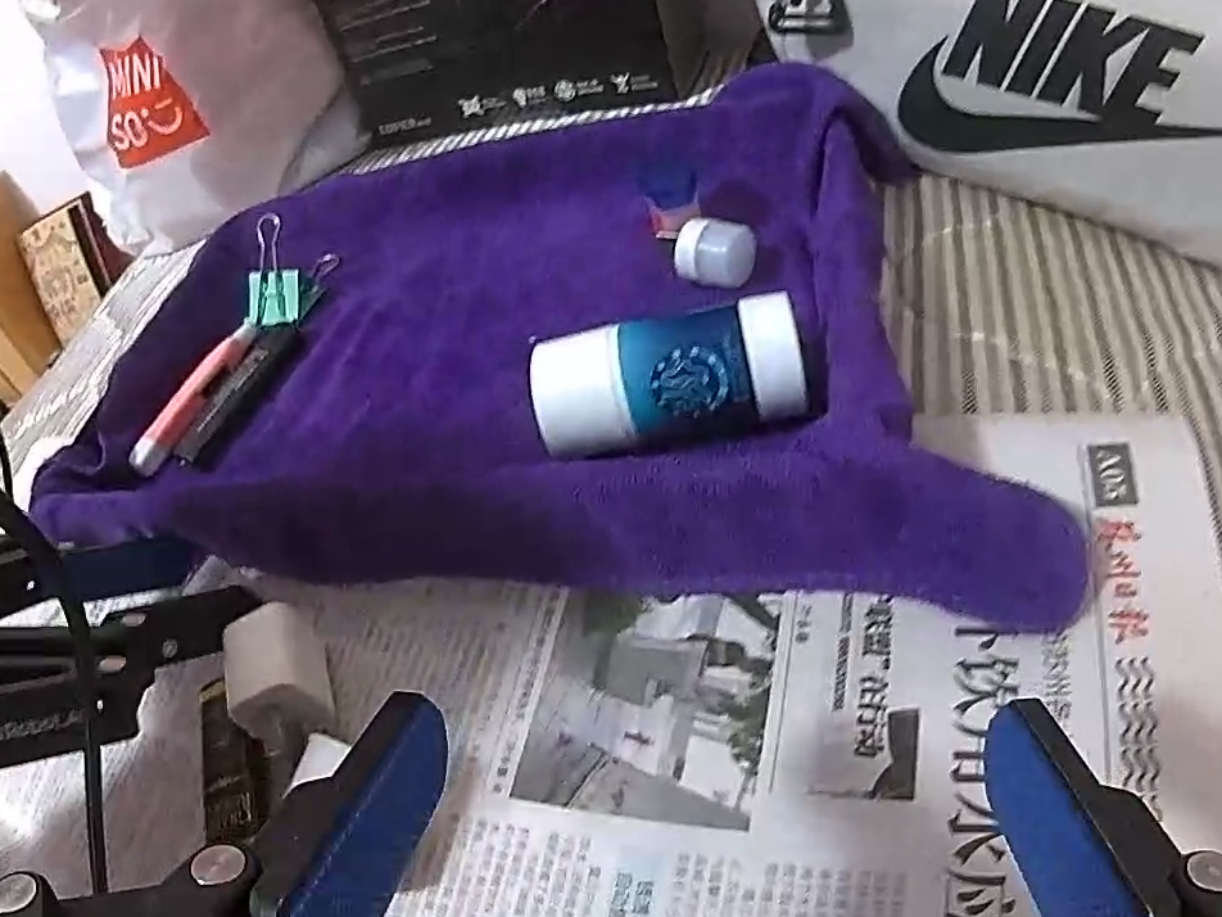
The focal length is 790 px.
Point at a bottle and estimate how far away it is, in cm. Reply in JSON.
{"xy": [725, 370], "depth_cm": 20.9}
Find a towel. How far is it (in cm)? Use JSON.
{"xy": [476, 278], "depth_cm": 31.7}
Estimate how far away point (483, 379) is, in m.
0.273
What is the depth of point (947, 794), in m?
0.161
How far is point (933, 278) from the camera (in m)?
0.273
